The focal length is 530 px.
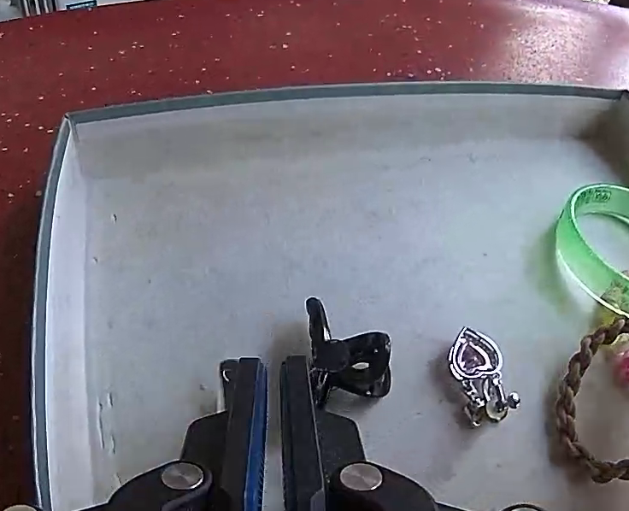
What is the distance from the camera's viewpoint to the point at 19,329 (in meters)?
0.163

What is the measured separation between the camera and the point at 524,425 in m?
0.161

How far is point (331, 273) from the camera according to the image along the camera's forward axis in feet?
0.620

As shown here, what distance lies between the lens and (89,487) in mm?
132

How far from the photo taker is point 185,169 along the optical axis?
0.674 ft

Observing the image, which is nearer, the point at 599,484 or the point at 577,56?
the point at 599,484

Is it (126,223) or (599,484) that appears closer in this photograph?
(599,484)

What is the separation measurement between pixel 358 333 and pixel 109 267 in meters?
0.091

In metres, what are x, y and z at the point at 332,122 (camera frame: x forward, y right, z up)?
(0.214, 0.008, 0.055)

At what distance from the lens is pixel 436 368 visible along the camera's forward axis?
170mm

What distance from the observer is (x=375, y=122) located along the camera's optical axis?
0.220 metres

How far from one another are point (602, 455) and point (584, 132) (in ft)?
0.587

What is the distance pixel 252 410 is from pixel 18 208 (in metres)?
0.155

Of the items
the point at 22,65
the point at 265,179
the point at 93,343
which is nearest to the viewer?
the point at 93,343

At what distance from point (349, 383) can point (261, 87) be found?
0.557ft

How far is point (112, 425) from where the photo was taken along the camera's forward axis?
14.6cm

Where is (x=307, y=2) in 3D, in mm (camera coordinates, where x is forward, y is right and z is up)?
(328, -3, 170)

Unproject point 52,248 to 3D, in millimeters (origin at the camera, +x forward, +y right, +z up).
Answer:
(146, -79, 2)

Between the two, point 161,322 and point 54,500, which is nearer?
point 54,500

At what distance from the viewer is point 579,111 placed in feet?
0.819

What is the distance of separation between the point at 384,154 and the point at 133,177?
0.354 feet

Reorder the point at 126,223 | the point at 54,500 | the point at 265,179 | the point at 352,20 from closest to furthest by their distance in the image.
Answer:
the point at 54,500
the point at 126,223
the point at 265,179
the point at 352,20

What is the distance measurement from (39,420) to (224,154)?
129 millimetres
